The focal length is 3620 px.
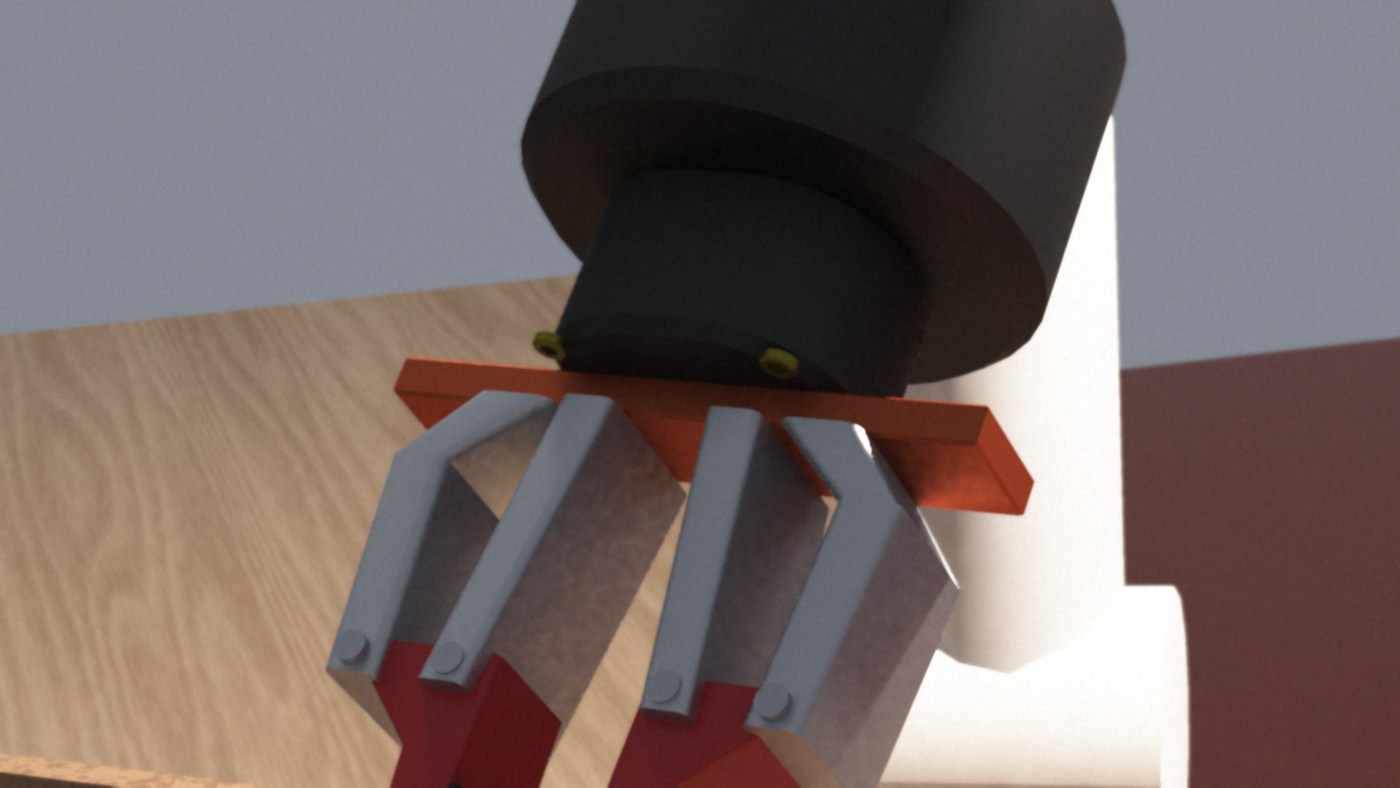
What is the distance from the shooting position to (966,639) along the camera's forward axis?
0.861m

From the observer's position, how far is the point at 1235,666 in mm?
4134

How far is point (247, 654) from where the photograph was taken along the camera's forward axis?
4.792 feet

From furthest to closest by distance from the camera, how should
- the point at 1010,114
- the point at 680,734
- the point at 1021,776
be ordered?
the point at 1021,776, the point at 1010,114, the point at 680,734

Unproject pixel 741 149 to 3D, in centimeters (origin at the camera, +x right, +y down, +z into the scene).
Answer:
(0.5, -3.2, 46.9)

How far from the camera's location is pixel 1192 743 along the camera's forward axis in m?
3.887

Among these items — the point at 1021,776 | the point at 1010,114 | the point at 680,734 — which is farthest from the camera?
the point at 1021,776

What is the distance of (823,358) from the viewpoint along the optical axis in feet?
1.512

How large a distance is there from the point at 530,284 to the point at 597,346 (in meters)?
1.679

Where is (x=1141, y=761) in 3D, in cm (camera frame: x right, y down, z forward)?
(10.3, 8.6, 84.8)

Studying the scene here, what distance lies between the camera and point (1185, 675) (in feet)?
2.986

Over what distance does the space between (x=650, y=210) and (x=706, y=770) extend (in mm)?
79

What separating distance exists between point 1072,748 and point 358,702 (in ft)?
1.324

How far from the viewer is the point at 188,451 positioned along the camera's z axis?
1.797 m

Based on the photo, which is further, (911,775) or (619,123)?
(911,775)

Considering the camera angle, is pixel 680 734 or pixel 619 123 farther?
pixel 619 123

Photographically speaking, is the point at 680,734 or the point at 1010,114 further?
the point at 1010,114

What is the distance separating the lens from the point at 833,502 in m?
1.633

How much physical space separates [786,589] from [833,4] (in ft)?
0.246

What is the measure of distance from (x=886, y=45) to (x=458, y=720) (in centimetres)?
10.1

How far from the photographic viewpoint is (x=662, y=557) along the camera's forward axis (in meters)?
1.562

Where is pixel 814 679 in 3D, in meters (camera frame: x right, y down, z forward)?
(0.014, 0.034, 0.434)

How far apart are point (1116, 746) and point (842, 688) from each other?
0.421m
